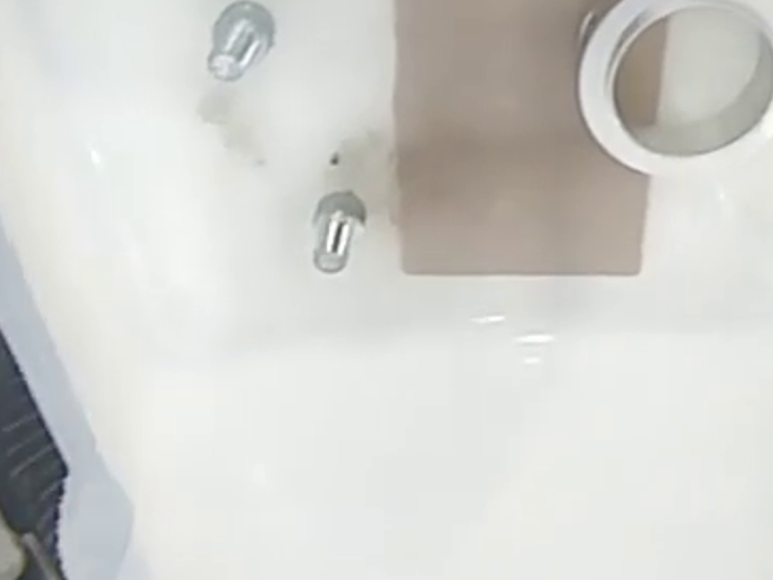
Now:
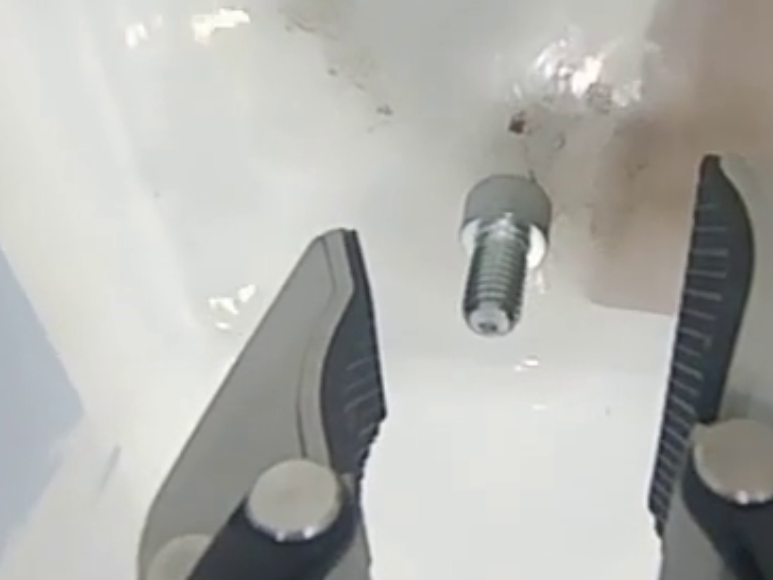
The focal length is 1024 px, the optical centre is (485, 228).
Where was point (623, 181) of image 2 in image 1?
[400, 186]
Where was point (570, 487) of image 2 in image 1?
[429, 430]
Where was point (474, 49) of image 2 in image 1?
[301, 118]
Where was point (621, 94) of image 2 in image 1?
[386, 134]
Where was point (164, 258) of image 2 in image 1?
[144, 282]
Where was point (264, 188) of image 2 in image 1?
[199, 222]
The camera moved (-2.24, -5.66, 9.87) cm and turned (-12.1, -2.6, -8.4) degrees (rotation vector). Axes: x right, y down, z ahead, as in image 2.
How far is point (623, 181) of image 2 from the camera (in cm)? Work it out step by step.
Match in image 1: (400, 186)
Lens distortion: small
With the camera's turn undone = (400, 186) rotated by (12.1, 2.6, 8.4) degrees = (468, -44)
Shift in y = -44 - 181 = -225 px
Pixels from centre = -44 - 228 = -272 px
Depth = (focal length × move down - pixels from centre × move ahead) / shift = (1024 × (-5.66) - (-272) × 9.87) / (-225) = (-5795.84 - (-2684.64)) / (-225) = -3111.2 / (-225) = 13.8 cm
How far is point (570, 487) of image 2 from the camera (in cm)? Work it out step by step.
Match in image 1: (429, 430)
Lens distortion: small
With the camera's turn undone = (429, 430) rotated by (12.1, 2.6, 8.4) degrees = (463, 205)
Shift in y = 205 - 487 = -282 px
Pixels from centre = 205 - 228 = -23 px
Depth = (focal length × move down - pixels from centre × move ahead) / shift = (1024 × (-5.66) - (-23) × 9.87) / (-282) = (-5795.84 - (-227.01)) / (-282) = -5568.83 / (-282) = 19.7 cm
